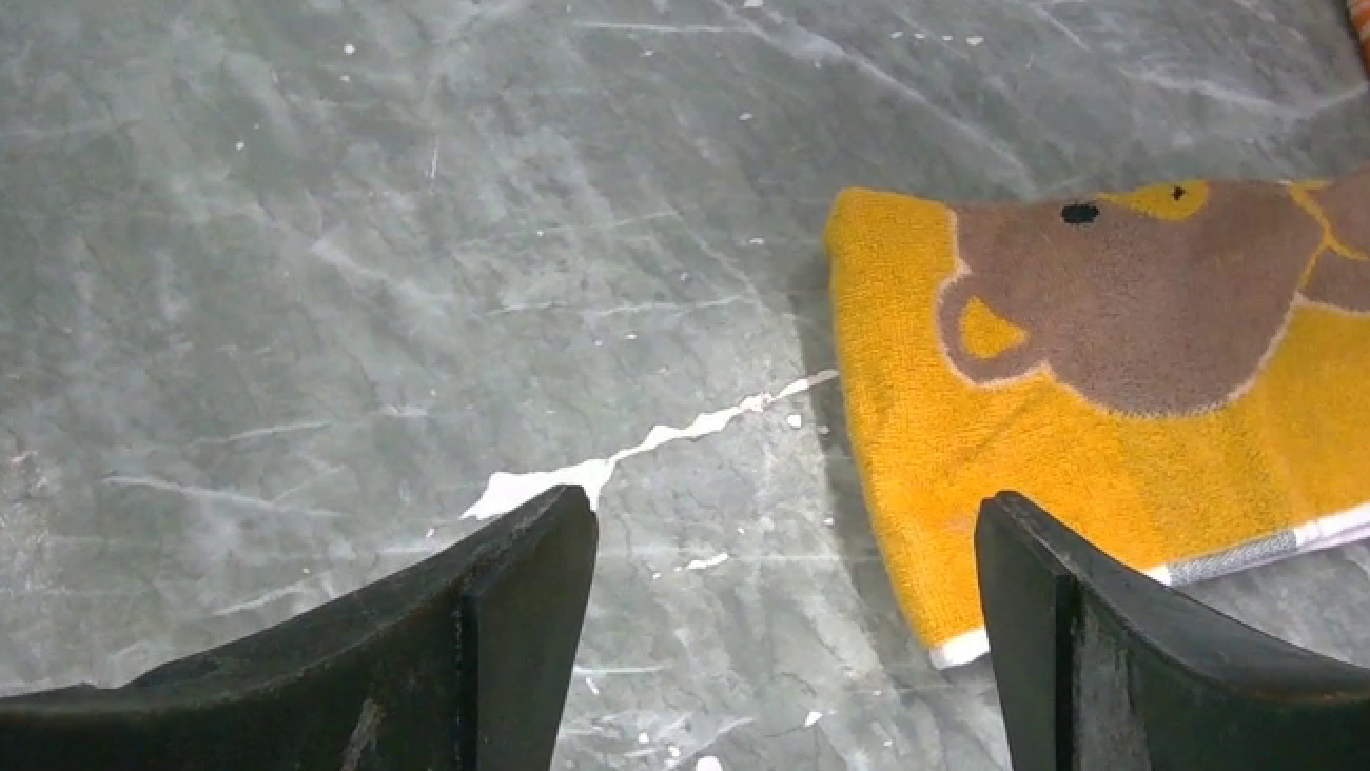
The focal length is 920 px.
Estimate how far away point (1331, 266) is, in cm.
30.8
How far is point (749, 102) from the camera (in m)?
0.301
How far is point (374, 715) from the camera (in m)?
0.077
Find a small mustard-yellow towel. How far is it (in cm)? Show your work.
Position in the image: (1194, 359)
Edge pixels: (1137, 191), (1239, 567)
Size in pixels = √((1239 - 1137)² + (567 - 191)²) = 390 px
Real size ≈ 11.8 cm
Distance from the camera = focal length · real size / size in pixels = 920 · 11.8 / 390 = 27.8 cm
